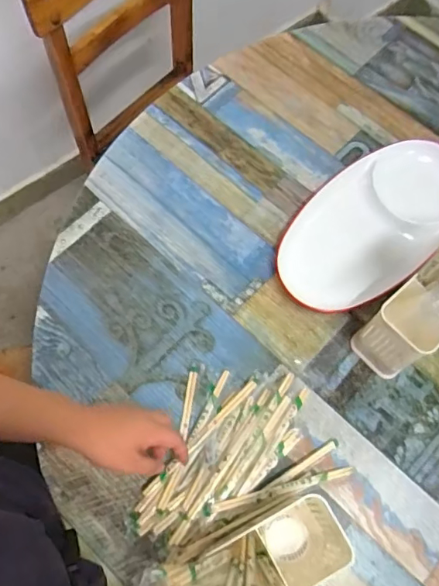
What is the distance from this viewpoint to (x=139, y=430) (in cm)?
51.7

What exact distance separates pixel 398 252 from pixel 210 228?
276mm

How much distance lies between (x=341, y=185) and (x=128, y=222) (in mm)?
321

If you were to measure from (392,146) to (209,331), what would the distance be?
0.394 m

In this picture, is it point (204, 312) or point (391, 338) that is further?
point (204, 312)

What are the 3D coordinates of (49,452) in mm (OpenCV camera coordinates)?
(-217, 203, 620)

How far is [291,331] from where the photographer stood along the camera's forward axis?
27.21 inches

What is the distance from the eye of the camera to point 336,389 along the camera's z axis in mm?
663

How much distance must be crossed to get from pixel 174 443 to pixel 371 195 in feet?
1.532

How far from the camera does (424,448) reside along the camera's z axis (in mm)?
634

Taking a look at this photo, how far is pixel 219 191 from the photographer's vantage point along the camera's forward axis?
2.535ft

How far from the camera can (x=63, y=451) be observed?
0.619 m

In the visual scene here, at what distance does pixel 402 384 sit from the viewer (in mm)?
666

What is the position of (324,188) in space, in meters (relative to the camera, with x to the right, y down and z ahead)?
(0.154, -0.152, 0.752)

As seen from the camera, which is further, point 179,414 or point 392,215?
point 392,215

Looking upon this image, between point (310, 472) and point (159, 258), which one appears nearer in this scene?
point (310, 472)

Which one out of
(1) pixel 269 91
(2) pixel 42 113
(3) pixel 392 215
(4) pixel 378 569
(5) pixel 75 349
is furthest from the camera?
(2) pixel 42 113

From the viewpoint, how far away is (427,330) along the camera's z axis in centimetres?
56.8

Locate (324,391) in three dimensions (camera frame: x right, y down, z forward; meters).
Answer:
(0.138, 0.131, 0.660)

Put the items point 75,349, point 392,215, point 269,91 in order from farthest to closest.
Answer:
point 269,91 > point 392,215 > point 75,349

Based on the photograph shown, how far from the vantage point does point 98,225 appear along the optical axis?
0.746 meters

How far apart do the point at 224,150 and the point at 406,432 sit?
492 mm

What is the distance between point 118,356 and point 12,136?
909 millimetres
